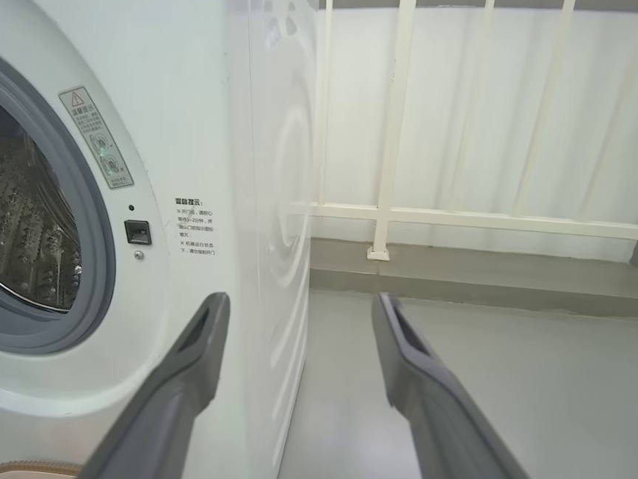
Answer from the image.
Question: pale railing visible? Answer yes or no.
Answer: yes

